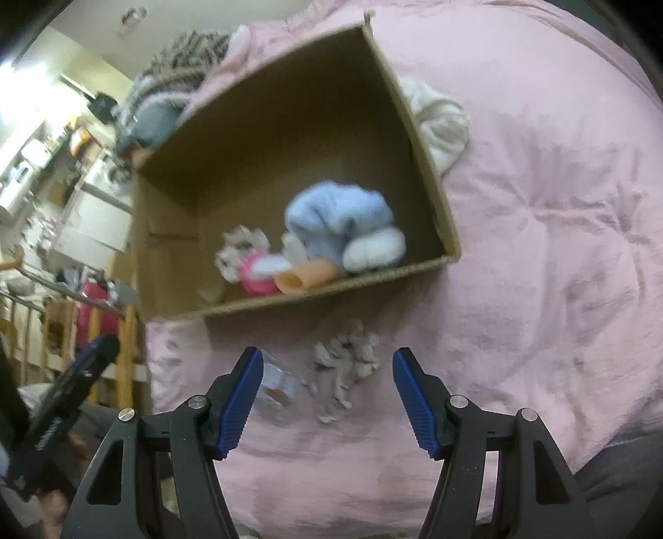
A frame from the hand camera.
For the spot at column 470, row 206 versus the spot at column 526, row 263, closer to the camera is the spot at column 526, row 263.
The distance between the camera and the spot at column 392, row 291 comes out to 19.7 centimetres.
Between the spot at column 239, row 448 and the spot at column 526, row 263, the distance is 30.4 centimetres.
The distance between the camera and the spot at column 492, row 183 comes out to 18.8 centimetres.
